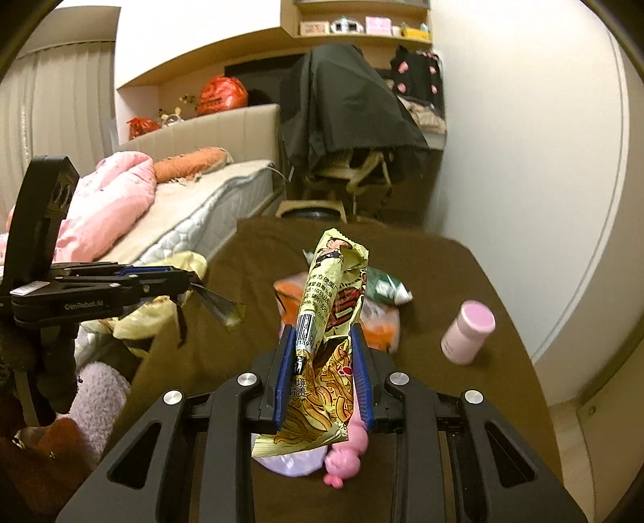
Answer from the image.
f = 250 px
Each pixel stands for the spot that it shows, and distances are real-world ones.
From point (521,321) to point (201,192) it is 110.0 centimeters.
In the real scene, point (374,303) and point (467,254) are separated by 34.1 centimeters, point to point.
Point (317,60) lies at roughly 80.1 centimeters from the camera.
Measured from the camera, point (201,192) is 80.1 centimeters away.
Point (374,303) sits 30.1 centimeters from the camera.
